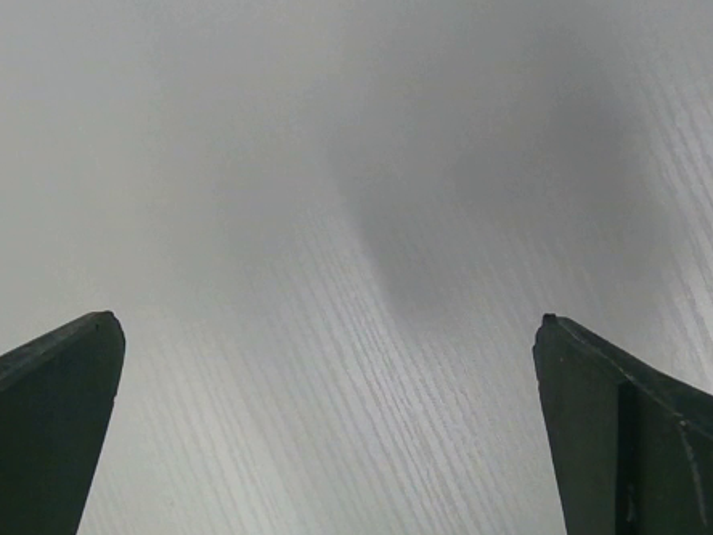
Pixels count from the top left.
Find the real distance, not the image one, between the spot at (288, 494) and the spot at (601, 534).
A) 6.0 in
B) 3.0 in
A
Find the distance between the spot at (442, 37) and the camera.
A) 4.7 in
B) 8.1 in
B
I need to know: is the spot at (655, 63) nearer the camera than the spot at (227, 5) is?
A) Yes
B) No
A
between the spot at (601, 534) and the spot at (288, 494) which is further from camera
A) the spot at (601, 534)
B) the spot at (288, 494)
B
distance camera the spot at (203, 379)
A) 9.8 in
B) 2.8 in
C) 5.2 in
D) 1.5 in
A
Tell me the distance from the viewpoint to the spot at (570, 466).
A) 2.8 in
B) 4.8 in
B
